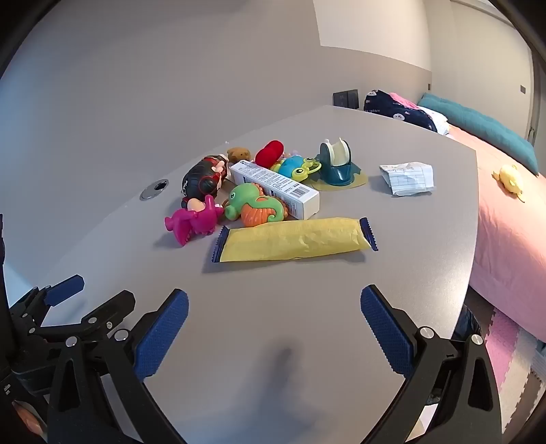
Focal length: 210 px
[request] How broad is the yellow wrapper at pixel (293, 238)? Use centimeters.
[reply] 3.6 centimeters
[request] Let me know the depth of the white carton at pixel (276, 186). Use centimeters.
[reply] 23.1 centimeters
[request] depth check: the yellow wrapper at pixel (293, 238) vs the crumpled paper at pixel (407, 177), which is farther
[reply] The crumpled paper
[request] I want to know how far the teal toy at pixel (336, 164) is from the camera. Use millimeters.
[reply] 253 millimeters
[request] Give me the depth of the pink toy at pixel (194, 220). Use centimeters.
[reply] 21.3 centimeters
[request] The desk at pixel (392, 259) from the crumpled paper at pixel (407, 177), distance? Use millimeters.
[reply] 125 millimeters
